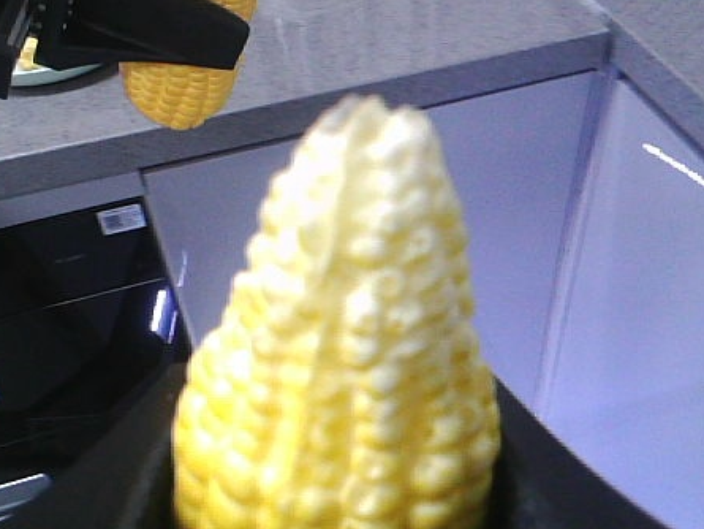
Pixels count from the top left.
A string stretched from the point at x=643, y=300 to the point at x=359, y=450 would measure 74.3cm.
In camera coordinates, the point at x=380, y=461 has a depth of 8.1cm.
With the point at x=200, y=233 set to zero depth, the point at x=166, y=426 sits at -66.7cm.
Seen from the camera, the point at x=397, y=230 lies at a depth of 7.7cm.
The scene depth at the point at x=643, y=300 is 76.8cm.
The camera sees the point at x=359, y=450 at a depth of 8.1cm.
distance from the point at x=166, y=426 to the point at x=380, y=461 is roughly 2.9cm
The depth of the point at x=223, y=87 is 32.4cm.
